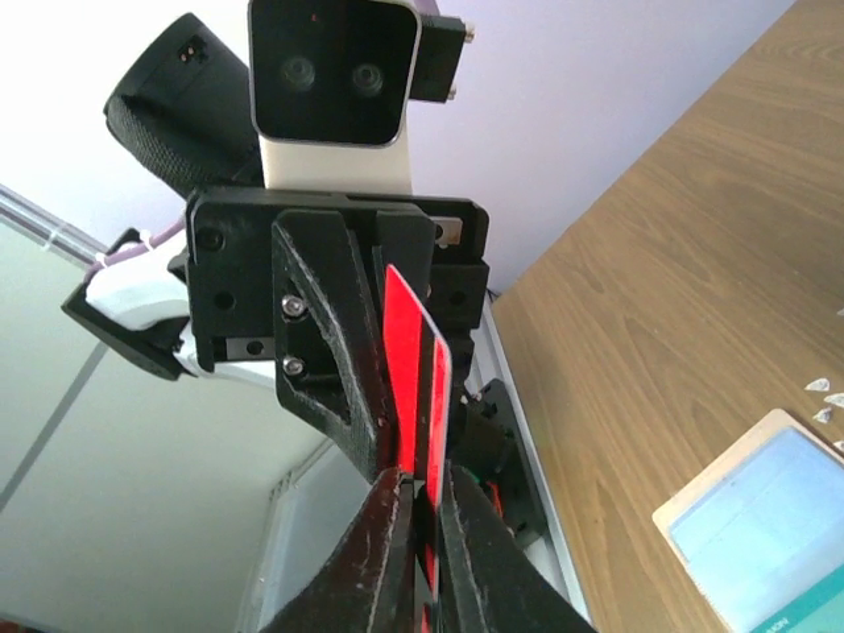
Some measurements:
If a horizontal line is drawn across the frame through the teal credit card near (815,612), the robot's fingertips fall above it.
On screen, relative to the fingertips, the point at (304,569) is lower.
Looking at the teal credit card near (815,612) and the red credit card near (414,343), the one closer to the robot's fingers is the red credit card.
